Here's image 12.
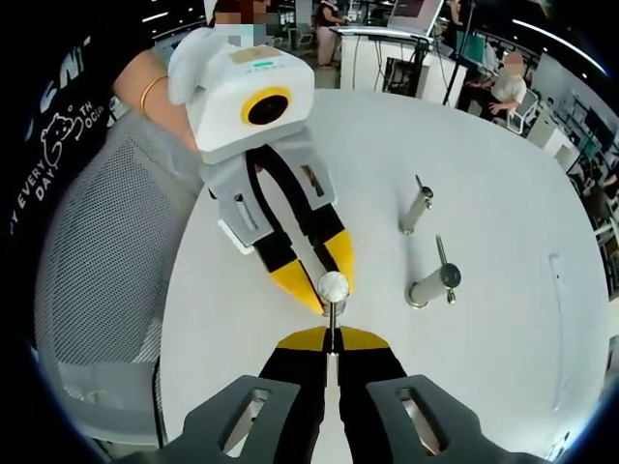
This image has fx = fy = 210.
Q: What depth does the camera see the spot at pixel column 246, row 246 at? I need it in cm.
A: 12.5 cm
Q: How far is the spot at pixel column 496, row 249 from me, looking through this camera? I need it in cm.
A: 20.1 cm
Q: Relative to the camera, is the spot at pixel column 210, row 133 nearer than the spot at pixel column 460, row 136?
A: yes
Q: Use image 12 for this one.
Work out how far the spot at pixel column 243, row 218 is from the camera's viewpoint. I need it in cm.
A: 12.4 cm
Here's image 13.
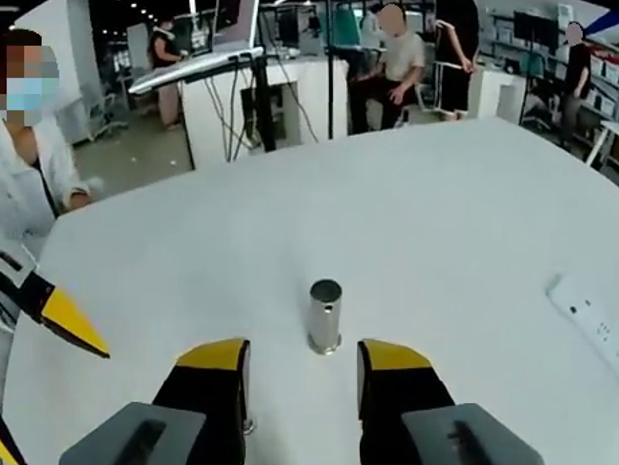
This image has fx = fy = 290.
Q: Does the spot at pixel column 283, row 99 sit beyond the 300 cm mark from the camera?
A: no
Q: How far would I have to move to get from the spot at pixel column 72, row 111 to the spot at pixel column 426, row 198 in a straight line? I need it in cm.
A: 424.1 cm
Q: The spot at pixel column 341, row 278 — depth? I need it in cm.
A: 26.4 cm
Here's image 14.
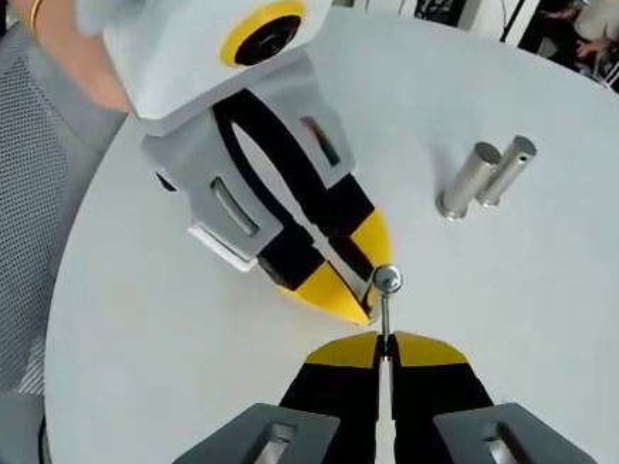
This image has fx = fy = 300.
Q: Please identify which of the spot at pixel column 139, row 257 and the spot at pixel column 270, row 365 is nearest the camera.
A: the spot at pixel column 270, row 365
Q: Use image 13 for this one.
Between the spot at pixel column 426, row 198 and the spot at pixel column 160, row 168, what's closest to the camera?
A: the spot at pixel column 426, row 198
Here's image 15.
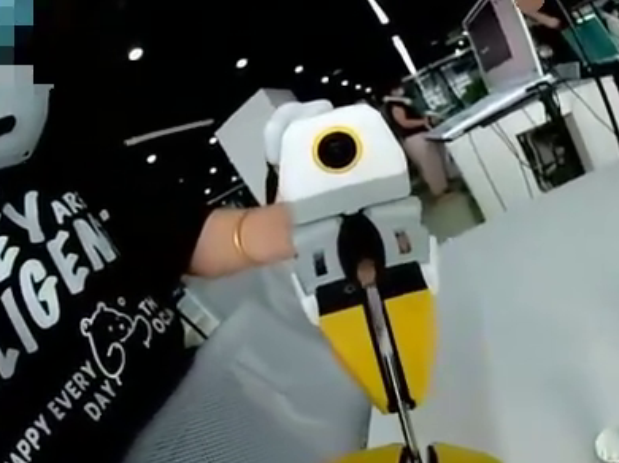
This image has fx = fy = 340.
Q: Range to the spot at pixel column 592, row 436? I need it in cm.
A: 12.1 cm
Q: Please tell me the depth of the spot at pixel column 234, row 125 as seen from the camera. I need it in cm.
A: 438.0 cm
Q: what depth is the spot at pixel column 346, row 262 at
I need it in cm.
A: 18.2 cm
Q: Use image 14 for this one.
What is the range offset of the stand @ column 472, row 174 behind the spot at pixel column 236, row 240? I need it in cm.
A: 5.0 cm
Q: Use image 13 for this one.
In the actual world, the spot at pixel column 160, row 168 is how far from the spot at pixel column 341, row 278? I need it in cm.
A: 248.6 cm
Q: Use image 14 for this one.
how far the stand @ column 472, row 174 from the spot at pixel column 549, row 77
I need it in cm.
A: 41.0 cm
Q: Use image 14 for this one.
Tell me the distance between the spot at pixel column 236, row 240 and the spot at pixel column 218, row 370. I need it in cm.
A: 9.3 cm
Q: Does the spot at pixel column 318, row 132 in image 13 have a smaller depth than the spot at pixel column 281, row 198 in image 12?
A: no
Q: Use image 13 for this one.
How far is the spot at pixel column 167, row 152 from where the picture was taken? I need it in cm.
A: 256.3 cm
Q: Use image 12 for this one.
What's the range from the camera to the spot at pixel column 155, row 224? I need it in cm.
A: 20.9 cm
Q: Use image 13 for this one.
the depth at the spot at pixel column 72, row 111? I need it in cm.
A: 256.0 cm
